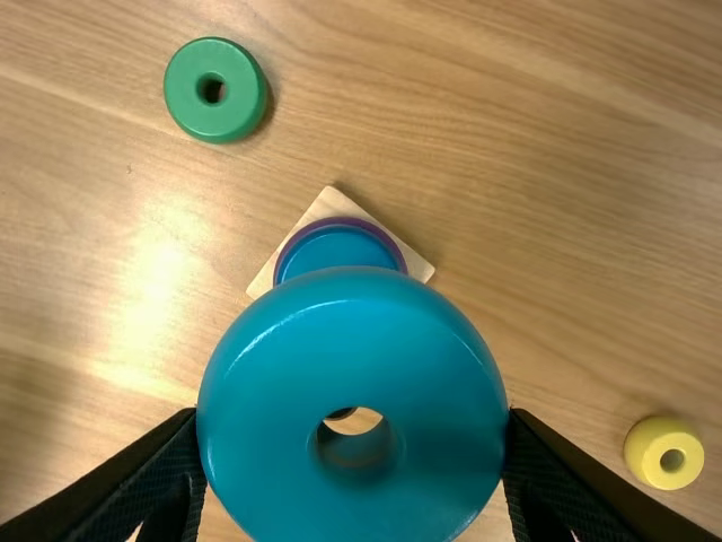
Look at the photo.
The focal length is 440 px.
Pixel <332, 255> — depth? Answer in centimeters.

~22.7 centimeters

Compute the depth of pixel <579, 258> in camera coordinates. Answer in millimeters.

~288 millimeters

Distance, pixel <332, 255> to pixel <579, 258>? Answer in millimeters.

~172 millimeters

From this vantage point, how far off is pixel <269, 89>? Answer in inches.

~10.4 inches

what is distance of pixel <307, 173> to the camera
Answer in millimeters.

~274 millimeters

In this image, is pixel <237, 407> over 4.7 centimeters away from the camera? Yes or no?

yes

